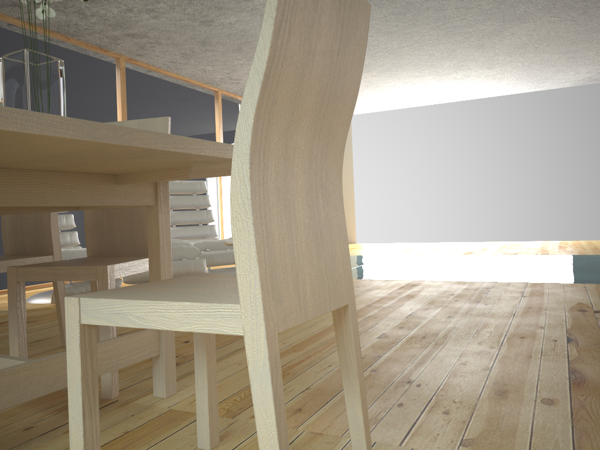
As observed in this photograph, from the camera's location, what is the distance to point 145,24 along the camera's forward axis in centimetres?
494

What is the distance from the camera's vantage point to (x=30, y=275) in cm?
178

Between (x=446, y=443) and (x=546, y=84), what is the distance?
8.00m

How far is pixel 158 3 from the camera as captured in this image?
14.7 feet

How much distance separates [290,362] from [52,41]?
441 centimetres

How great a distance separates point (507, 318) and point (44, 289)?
3.97m

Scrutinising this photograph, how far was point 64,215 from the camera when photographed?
4.46m

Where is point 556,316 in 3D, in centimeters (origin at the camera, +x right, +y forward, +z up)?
(133, 270, -56)

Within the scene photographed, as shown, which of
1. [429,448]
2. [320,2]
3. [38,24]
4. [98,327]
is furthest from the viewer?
[38,24]

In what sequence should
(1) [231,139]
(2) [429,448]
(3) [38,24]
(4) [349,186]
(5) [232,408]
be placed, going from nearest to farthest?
(2) [429,448] → (5) [232,408] → (3) [38,24] → (1) [231,139] → (4) [349,186]

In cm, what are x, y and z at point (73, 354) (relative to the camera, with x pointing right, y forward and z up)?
(-43, 99, -28)

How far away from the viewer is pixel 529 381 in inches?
67.2

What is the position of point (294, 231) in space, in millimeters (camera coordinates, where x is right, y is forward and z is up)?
(-10, 925, -39)

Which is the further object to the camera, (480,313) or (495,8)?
(495,8)

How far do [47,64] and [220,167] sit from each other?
501 mm

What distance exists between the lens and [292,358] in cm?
210

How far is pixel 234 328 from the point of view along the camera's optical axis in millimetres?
837

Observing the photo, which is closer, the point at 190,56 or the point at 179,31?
the point at 179,31

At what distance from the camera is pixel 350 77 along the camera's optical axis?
1.06 metres

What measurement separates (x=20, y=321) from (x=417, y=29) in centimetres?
475

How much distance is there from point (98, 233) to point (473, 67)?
19.8 feet

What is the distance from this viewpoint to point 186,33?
5.21m
